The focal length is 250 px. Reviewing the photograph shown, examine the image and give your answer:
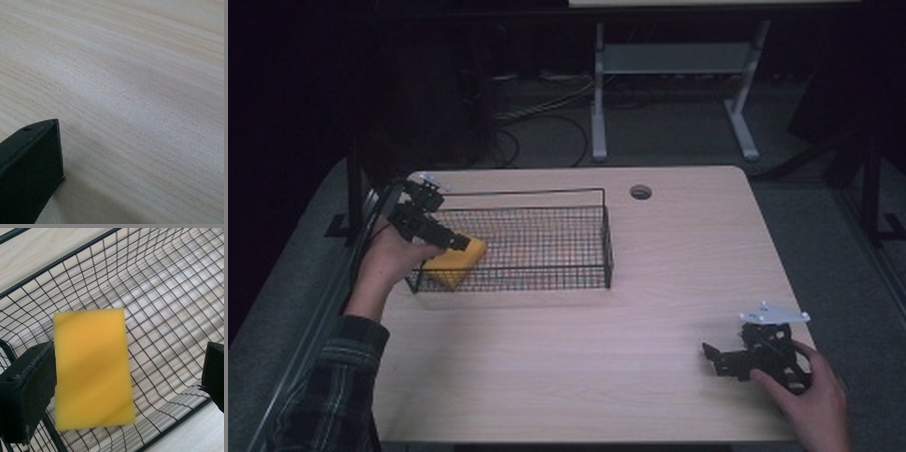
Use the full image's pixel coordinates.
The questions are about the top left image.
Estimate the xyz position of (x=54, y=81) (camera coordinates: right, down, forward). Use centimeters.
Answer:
(-2.5, -1.4, 12.2)

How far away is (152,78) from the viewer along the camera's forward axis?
0.373ft

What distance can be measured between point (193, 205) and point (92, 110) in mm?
56

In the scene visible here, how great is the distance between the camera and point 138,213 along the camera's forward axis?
90 mm

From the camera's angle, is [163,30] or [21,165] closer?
[21,165]

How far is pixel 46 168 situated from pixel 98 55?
2.57 inches

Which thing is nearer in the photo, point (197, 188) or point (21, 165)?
point (21, 165)

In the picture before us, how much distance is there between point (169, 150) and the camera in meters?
0.098

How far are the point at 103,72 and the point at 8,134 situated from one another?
0.047 m

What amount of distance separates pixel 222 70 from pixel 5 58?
104mm

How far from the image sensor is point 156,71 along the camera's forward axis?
115 mm

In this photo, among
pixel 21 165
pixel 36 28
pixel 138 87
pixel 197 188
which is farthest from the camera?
pixel 36 28

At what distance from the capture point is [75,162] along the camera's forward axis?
10.3cm

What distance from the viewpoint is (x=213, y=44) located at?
0.382 ft

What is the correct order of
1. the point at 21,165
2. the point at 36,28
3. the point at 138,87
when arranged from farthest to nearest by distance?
the point at 36,28
the point at 138,87
the point at 21,165

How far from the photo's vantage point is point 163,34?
12.4cm

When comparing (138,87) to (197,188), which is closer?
(197,188)

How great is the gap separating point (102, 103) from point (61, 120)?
1.8cm

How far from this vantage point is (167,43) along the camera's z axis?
12.1 cm

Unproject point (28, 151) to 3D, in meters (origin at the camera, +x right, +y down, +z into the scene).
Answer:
(-0.021, 0.010, 0.069)

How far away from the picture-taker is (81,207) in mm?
95

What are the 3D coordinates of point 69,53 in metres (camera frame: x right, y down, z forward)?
(-0.020, -0.029, 0.128)
